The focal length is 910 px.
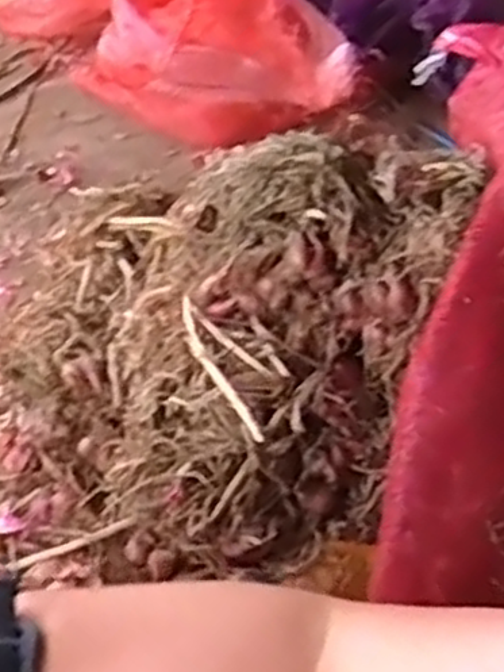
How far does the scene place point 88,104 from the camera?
1.510 m

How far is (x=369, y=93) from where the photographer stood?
1495 millimetres

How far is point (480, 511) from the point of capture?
0.932 metres

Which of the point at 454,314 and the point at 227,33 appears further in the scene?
the point at 227,33

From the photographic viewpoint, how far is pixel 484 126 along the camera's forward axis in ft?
3.454

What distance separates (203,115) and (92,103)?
0.204 meters

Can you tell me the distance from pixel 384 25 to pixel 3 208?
0.776 meters

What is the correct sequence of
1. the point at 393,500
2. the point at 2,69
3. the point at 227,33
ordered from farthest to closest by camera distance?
the point at 2,69, the point at 227,33, the point at 393,500

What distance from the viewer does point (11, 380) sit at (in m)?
1.011

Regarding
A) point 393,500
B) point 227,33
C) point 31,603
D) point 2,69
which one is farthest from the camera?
point 2,69

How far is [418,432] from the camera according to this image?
2.980 ft

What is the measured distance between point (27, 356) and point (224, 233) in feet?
0.897

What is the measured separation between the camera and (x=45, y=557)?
91.4cm

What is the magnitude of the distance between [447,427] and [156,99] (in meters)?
0.794

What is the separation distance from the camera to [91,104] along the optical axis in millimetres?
1510

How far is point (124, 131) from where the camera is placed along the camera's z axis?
147.5 centimetres

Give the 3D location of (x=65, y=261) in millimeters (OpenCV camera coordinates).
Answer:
(-256, -102, 1232)

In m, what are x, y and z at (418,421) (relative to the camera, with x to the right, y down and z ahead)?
(0.160, 0.082, 0.887)

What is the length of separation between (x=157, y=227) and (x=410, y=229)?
330 mm

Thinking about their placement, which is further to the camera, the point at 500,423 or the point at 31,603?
the point at 500,423

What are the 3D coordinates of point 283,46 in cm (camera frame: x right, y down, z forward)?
(4.8, -45.4, 142.5)

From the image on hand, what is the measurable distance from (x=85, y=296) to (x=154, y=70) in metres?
0.489
